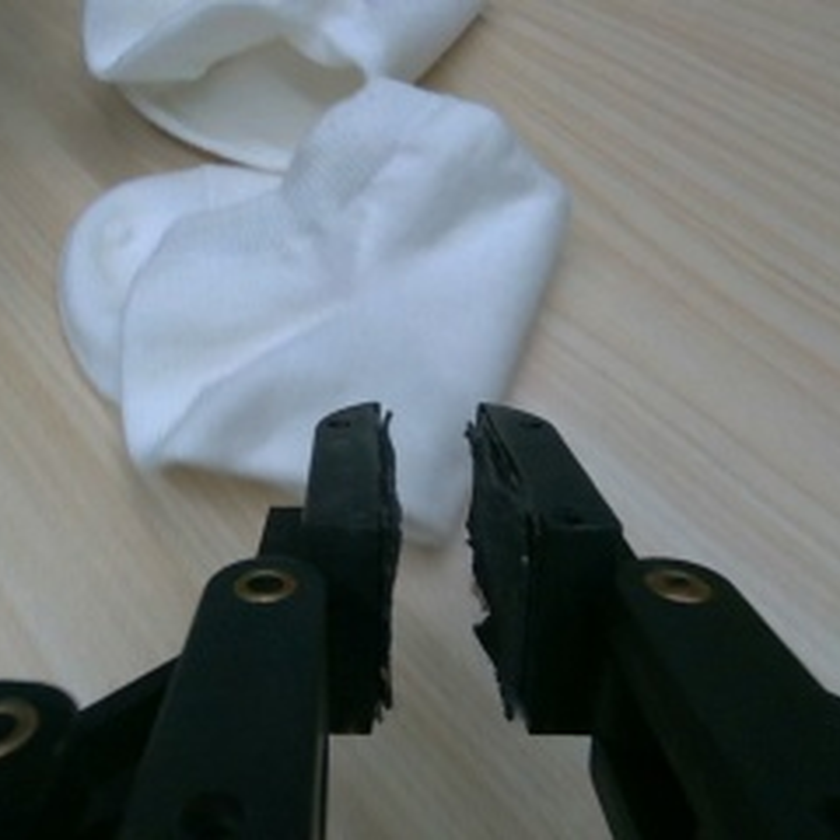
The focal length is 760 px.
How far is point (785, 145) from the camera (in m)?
0.187
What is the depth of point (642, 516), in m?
0.142
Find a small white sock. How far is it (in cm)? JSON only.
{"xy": [323, 292], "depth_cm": 14.8}
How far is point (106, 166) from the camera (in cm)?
19.2
